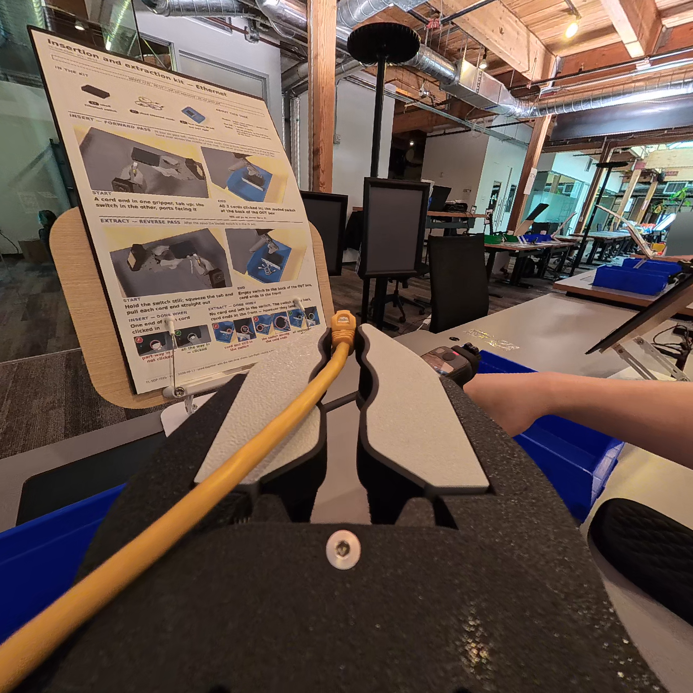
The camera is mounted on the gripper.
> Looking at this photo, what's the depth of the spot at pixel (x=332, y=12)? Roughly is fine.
242cm
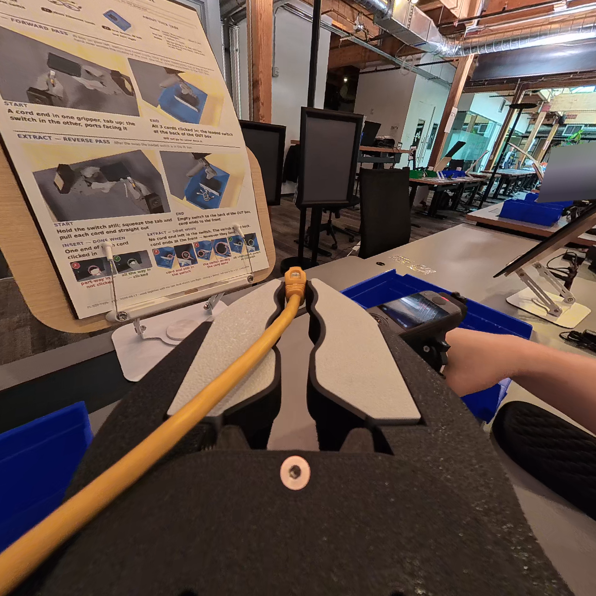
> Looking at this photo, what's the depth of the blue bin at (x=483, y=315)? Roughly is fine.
50cm
